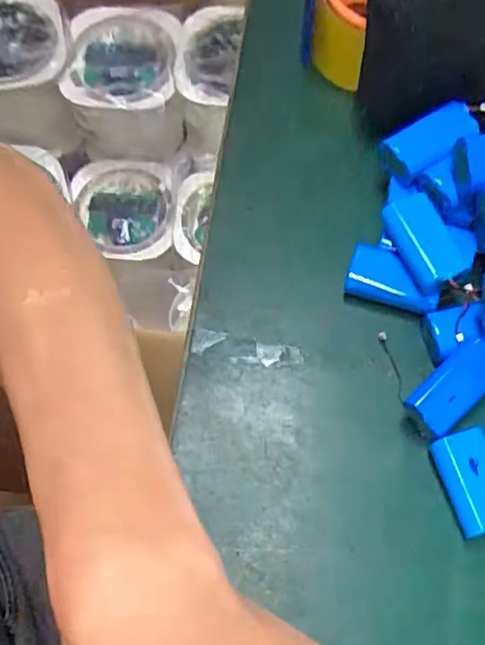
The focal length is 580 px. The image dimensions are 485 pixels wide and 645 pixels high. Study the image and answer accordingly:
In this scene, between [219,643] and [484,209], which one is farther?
[484,209]

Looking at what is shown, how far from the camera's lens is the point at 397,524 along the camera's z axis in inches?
13.63

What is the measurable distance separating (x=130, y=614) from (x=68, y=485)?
4.9 centimetres

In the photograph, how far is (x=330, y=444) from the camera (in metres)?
0.377

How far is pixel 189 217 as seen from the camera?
0.740 meters

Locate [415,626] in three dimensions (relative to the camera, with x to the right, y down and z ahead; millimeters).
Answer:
(109, 188, 318)

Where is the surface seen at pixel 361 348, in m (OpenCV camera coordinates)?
(0.084, 0.023, 0.416)

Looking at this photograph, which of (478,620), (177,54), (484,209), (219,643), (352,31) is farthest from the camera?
(177,54)

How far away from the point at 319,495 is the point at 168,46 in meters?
0.541

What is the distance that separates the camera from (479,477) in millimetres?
349

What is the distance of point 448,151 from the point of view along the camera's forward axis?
46.1 centimetres

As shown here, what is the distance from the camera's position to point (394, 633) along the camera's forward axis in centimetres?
31.8

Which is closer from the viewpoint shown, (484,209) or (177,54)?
(484,209)

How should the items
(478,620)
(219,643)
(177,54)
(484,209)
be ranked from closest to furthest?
(219,643), (478,620), (484,209), (177,54)

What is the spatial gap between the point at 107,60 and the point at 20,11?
8.9cm

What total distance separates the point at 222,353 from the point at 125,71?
423 millimetres

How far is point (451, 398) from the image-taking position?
374 mm

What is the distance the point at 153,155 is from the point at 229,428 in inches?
18.02

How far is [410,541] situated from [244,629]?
8.19 inches

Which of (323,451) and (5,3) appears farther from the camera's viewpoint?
(5,3)

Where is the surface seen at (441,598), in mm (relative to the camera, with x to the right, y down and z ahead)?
(126, 171, 324)

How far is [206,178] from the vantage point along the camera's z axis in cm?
77.0

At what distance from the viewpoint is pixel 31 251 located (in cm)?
25.9
